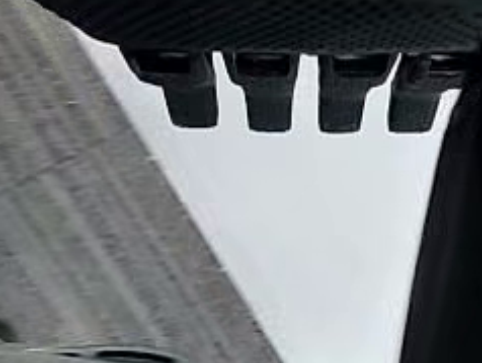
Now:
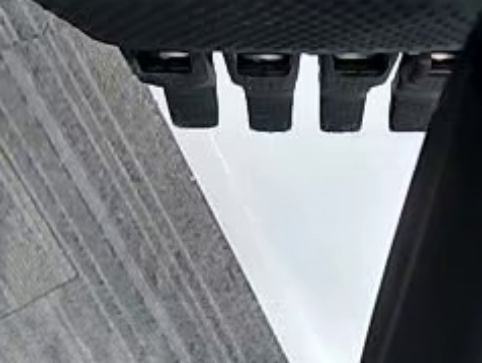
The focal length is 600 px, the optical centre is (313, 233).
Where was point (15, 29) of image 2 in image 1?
[51, 154]
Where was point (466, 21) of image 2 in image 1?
on the gripper
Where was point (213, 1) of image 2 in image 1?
on the gripper
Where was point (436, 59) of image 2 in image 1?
on the gripper
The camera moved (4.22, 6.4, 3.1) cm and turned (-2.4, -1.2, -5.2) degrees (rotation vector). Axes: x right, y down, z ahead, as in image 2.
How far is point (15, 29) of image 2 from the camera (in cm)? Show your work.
Match in image 1: (51, 154)
Lens distortion: small
Corrected for the turn = (51, 154) rotated by (2.4, 1.2, 5.2) degrees = (73, 106)
Shift in y = 106 - 29 = 77 px
Pixels from centre = 106 - 233 = -127 px
Depth = (focal length * move down - pixels from centre * move ahead) / shift = (600 * 6.4 - (-127) * 3.1) / 77 = (3840 - (-393.7)) / 77 = 4233.7 / 77 = 55.0 cm
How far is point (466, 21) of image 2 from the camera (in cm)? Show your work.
Match in image 1: it moves with the camera, so can't triangulate
Depth by eye: about 7.4 cm
